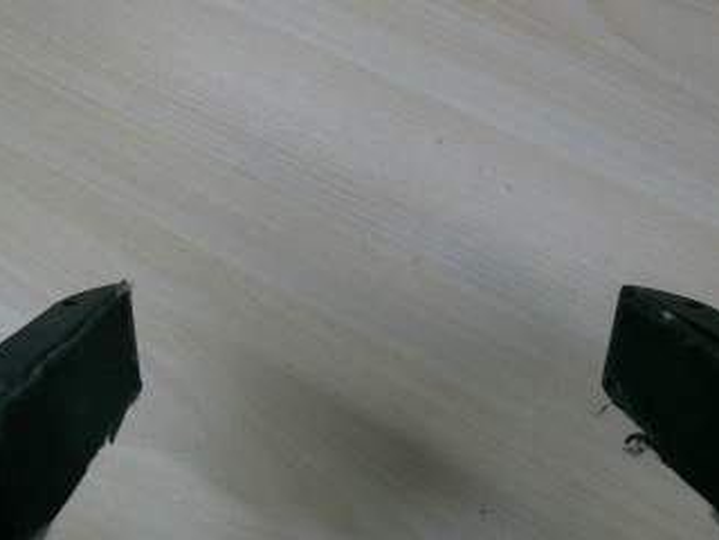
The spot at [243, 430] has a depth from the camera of fourteen centimetres.
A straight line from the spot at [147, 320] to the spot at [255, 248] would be four centimetres long.
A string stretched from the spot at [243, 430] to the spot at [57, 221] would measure nine centimetres.
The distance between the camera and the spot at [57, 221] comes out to fifteen centimetres.
